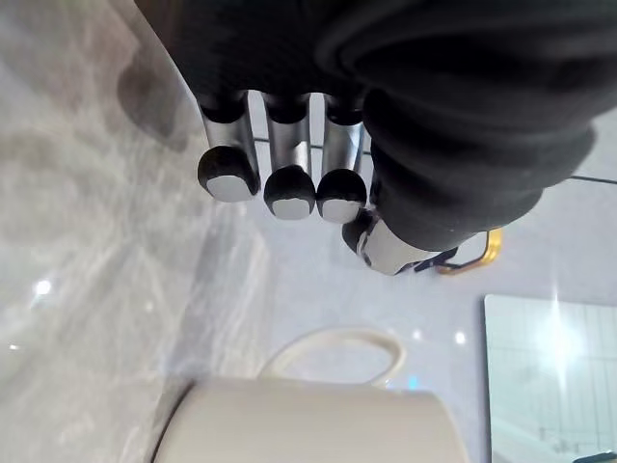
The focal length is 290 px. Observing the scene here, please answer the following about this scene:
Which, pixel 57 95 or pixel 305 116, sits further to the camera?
pixel 305 116

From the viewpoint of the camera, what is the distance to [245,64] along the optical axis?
76 mm

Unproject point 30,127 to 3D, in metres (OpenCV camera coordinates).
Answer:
(-0.066, -0.025, 0.066)

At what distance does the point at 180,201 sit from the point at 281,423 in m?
0.106

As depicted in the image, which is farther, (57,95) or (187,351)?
(187,351)

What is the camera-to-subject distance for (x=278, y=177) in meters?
0.114

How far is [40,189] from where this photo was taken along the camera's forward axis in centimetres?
7.0

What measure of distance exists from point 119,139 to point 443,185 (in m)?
0.099

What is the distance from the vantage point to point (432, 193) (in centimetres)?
6.8

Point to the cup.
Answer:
[309,424]

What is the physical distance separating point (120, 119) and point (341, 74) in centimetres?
7.5

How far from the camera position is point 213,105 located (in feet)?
0.306

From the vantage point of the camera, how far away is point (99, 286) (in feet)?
0.296

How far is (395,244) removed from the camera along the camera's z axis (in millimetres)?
101

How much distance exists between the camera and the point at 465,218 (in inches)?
2.72

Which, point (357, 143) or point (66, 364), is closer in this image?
point (66, 364)

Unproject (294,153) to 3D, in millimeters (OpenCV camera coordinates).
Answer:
(-10, -36, 122)
